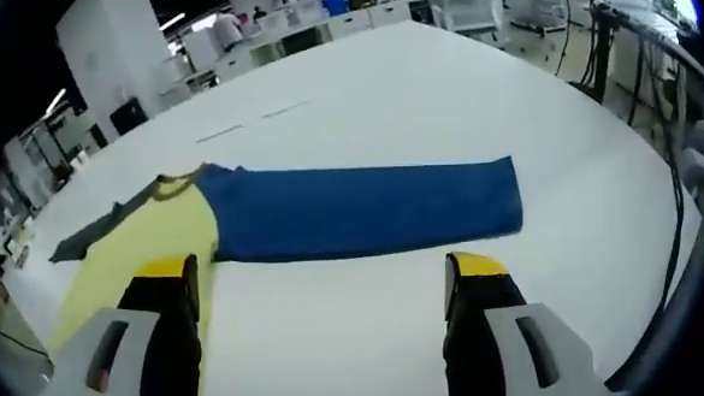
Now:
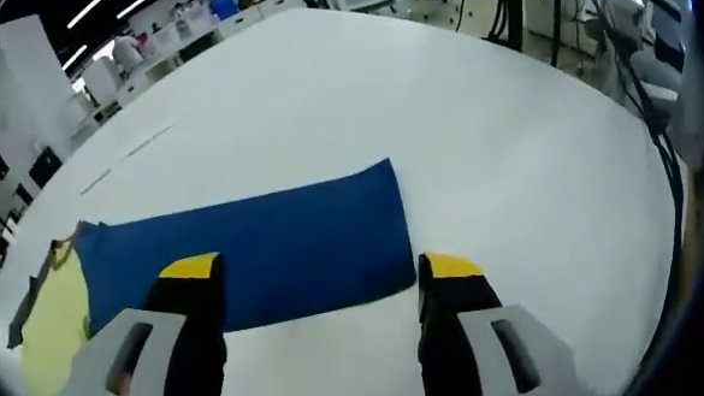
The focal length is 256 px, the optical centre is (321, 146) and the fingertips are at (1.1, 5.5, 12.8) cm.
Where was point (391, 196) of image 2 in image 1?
[511, 186]
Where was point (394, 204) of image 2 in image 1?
[512, 192]
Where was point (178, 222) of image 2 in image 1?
[322, 177]
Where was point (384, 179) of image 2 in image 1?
[505, 171]
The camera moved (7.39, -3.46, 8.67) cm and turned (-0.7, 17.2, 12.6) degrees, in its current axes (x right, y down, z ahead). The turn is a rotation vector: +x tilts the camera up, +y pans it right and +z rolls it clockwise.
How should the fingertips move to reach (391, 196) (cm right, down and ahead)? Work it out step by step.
Same point in image 1: (511, 186)
Lens distortion: too large to triangulate
Depth ≈ 15.0 cm
Right of the camera ≈ 4.3 cm
Down from the camera ≈ 3.1 cm
From the fingertips = (right, down, depth) − fingertips = (4.3, 3.1, 15.0) − (1.1, 5.5, 12.8) = (3.2, -2.4, 2.2) cm
If I closed now, would that point be between the fingertips? no
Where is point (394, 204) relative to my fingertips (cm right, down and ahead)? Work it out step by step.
Same point in image 1: (512, 192)
Lens distortion: too large to triangulate
Depth ≈ 14.5 cm
Right of the camera ≈ 4.3 cm
Down from the camera ≈ 3.4 cm
From the fingertips = (right, down, depth) − fingertips = (4.3, 3.4, 14.5) − (1.1, 5.5, 12.8) = (3.2, -2.1, 1.7) cm
If I closed now, would that point be between the fingertips? no
